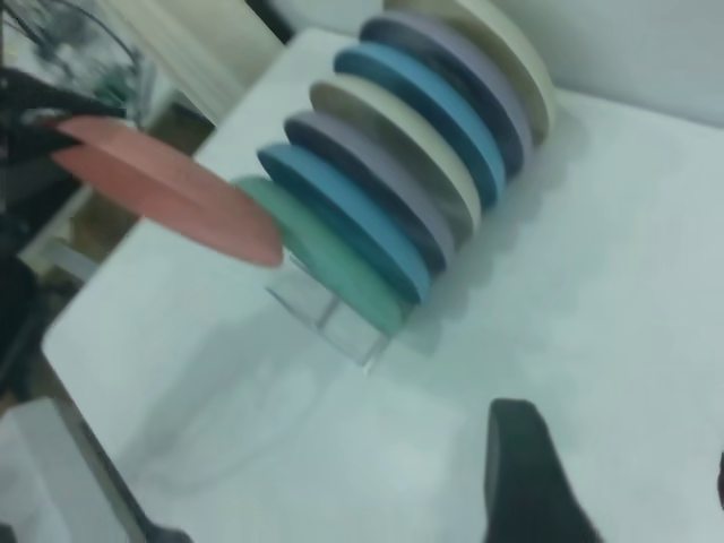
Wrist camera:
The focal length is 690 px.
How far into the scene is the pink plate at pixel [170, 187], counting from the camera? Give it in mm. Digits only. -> 452
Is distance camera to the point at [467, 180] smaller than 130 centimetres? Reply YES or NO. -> YES
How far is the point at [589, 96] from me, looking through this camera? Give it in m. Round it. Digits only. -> 0.68
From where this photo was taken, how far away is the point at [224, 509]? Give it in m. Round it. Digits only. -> 0.67
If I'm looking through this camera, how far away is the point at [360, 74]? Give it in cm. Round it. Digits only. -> 57
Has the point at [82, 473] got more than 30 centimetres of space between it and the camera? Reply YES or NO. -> YES
